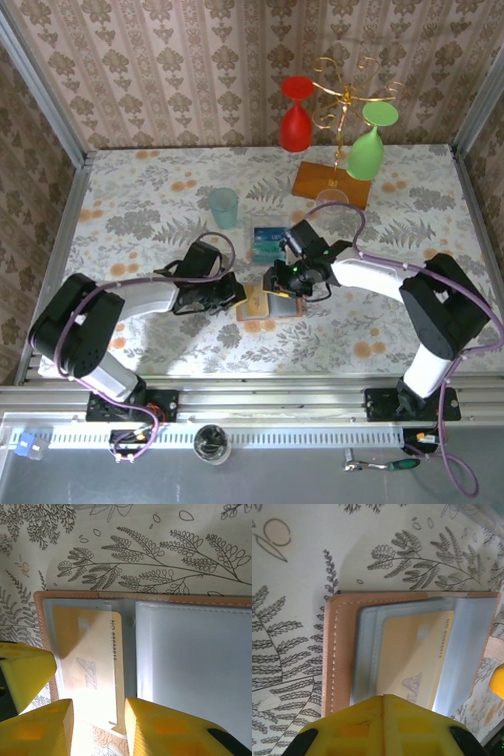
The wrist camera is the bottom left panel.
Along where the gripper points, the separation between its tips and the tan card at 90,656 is 4.4 cm.
